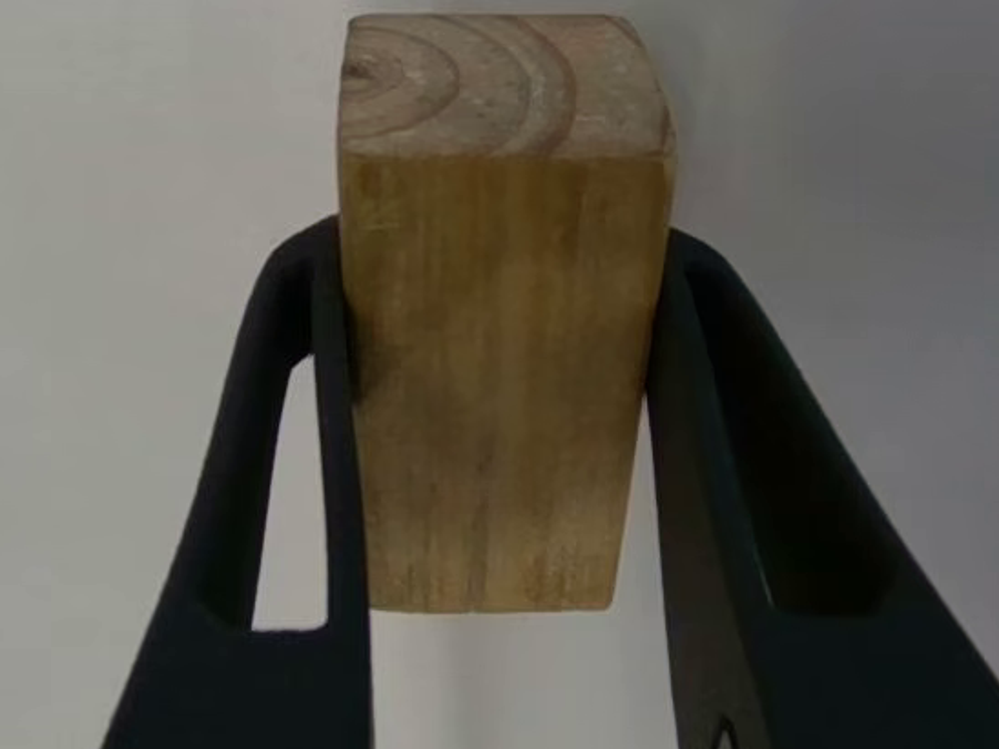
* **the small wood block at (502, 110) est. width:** 3 cm
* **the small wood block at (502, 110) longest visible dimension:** 6 cm
